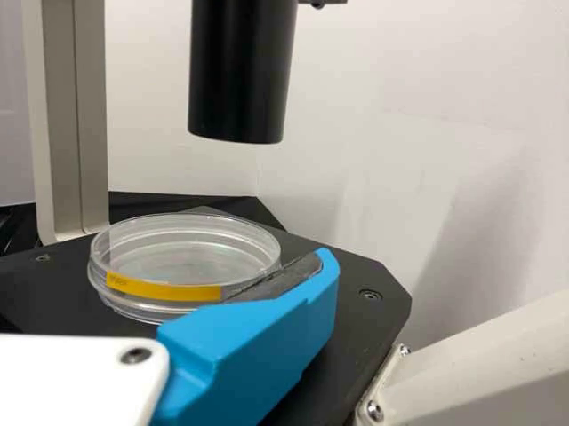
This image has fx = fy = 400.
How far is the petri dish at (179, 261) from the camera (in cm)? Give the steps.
True size ≈ 9.6 cm
Opposite edges: (94, 288), (265, 229)
Size in the image = √((265 - 94)² + (288 - 229)²) = 181 px
Distance from the camera = focal length · true size / size in the image = 400 · 9.6 / 181 = 21.2 cm
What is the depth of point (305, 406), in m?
0.130
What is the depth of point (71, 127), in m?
0.249
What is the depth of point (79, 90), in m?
0.246
